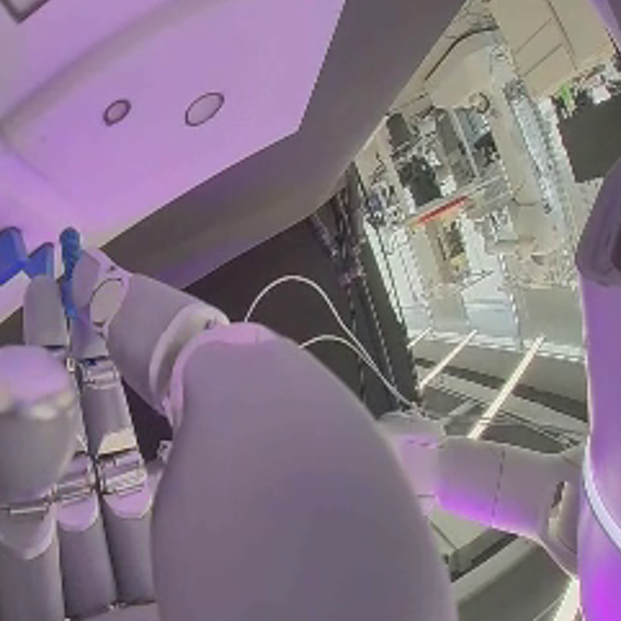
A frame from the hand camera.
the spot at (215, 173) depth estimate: 0.26 m.
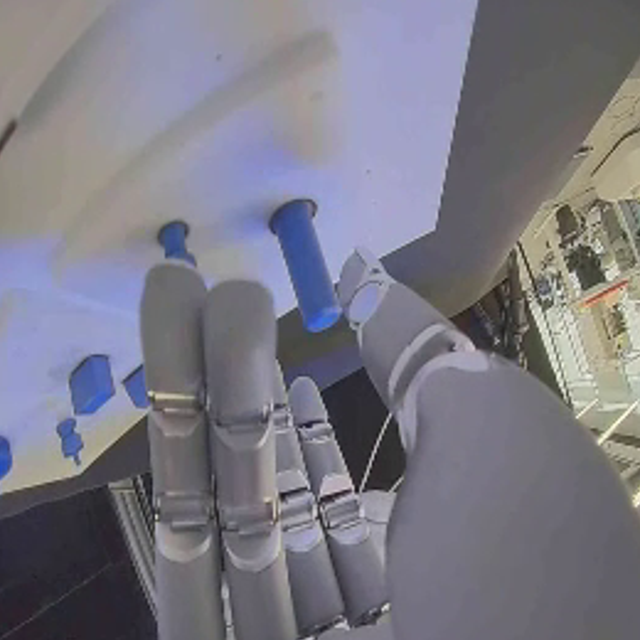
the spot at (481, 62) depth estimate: 0.12 m.
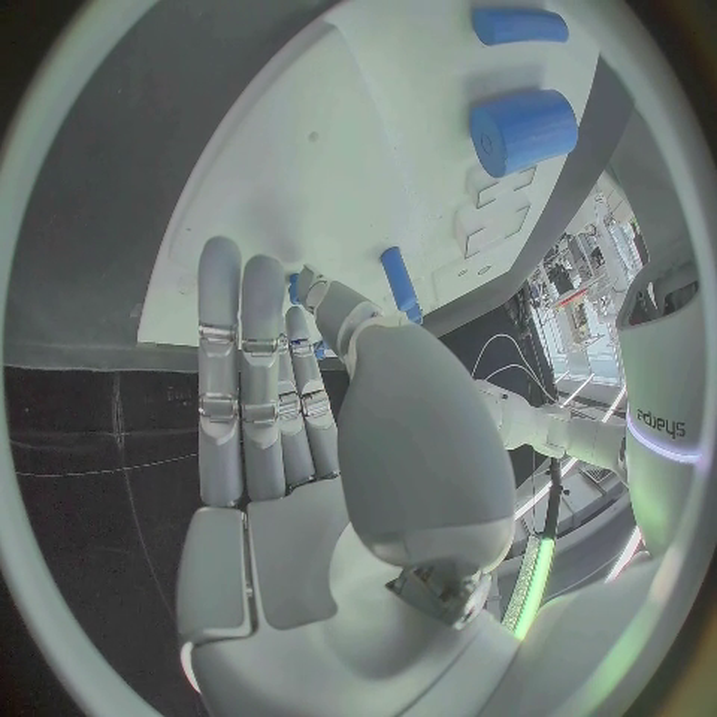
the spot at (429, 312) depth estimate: 0.37 m.
